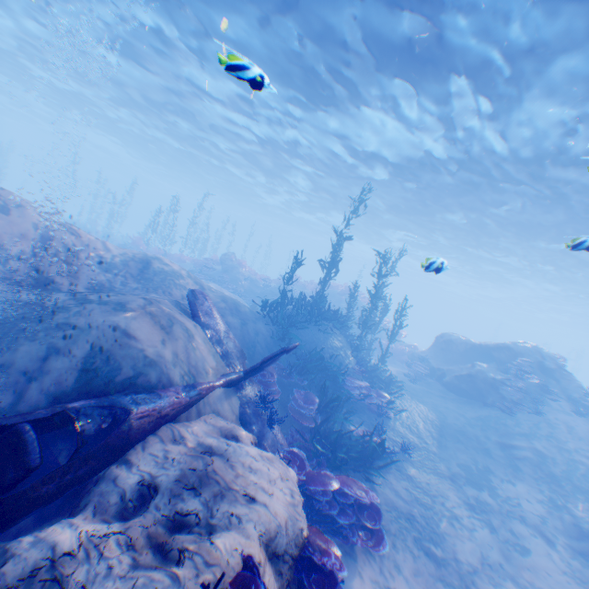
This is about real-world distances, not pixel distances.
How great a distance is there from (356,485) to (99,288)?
330 inches

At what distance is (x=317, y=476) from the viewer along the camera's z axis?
21.6ft

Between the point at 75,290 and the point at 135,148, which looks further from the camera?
the point at 135,148

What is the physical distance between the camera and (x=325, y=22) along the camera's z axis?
10680mm

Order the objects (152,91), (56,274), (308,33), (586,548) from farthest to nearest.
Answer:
(152,91) → (308,33) → (586,548) → (56,274)

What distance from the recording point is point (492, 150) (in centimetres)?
1423

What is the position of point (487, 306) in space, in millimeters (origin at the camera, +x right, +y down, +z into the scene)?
(46401, 2990, 70875)

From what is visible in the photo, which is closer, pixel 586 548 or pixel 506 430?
pixel 586 548

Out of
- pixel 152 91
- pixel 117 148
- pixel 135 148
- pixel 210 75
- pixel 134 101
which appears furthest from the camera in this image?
pixel 117 148

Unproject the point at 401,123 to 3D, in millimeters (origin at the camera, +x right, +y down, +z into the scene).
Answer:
(5370, -8550, 14750)

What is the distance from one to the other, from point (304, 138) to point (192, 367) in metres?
18.8

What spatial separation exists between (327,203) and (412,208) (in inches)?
430

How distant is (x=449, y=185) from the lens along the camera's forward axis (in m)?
19.2

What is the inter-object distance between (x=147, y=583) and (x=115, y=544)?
0.70 m

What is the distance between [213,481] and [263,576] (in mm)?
1226

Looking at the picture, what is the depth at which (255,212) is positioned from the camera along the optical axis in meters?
58.0

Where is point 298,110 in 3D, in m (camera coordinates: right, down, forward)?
(0.24, -10.60, 17.00)

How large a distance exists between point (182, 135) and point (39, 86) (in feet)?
52.5

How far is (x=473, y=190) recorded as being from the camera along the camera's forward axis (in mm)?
18719

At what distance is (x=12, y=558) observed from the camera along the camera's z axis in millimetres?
2801

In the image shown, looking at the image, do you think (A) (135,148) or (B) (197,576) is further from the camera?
(A) (135,148)

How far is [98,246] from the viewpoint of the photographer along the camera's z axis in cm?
927

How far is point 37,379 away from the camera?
4.35 meters
